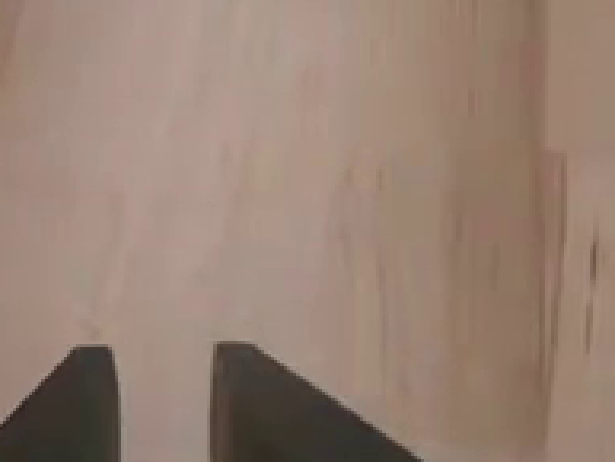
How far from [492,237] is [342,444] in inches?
6.19

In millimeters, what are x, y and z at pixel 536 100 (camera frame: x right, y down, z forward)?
(51, -30, 257)

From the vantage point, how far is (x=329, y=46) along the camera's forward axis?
0.837 feet

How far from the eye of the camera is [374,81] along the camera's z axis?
25.2 cm

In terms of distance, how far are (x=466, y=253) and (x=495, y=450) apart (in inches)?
1.69

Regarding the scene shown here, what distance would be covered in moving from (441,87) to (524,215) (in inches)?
1.43

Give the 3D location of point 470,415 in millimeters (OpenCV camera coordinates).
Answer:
(30, 36, 215)

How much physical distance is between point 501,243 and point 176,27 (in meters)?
0.090

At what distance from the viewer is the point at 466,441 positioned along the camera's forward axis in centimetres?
21.2

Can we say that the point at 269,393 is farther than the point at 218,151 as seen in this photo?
No

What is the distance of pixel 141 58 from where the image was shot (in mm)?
245

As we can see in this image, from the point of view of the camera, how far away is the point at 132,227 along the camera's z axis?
0.729 ft

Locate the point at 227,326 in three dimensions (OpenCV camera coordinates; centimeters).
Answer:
(-1.7, 2.0, 21.5)

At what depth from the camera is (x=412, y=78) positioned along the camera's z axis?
25.5cm

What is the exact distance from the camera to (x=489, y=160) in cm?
24.6

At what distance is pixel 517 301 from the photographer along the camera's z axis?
0.229 metres

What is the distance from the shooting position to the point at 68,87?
237 mm

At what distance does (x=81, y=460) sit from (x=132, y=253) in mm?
146

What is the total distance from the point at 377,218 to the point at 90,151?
0.065 m
